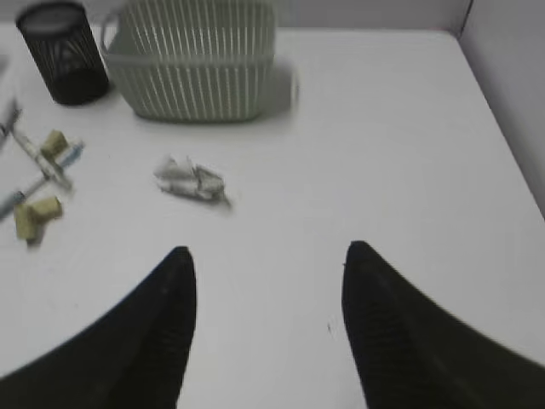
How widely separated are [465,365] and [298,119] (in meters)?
0.493

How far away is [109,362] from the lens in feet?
0.219

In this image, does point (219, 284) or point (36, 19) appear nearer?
point (219, 284)

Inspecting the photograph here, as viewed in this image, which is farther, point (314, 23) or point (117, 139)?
point (314, 23)

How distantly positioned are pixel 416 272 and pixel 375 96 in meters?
0.269

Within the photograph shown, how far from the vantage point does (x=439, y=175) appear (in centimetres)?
47.7

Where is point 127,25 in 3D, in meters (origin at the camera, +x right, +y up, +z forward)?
(-0.195, 0.217, 0.558)

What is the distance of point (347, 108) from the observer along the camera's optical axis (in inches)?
21.93

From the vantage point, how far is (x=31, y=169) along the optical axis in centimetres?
48.9

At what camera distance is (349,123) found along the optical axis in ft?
1.765

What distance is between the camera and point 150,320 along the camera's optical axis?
0.081 metres

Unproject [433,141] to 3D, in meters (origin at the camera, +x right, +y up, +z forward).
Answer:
(0.194, 0.058, 0.514)

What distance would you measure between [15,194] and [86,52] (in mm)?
199

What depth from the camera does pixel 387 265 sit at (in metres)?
0.104

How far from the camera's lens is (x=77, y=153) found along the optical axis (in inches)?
19.76

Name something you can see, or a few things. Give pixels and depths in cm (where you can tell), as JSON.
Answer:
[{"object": "basket", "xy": [201, 60]}, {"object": "erasers", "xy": [35, 217], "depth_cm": 43.0}]

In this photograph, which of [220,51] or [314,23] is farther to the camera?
[314,23]

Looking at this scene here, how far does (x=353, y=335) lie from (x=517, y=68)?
0.554 m
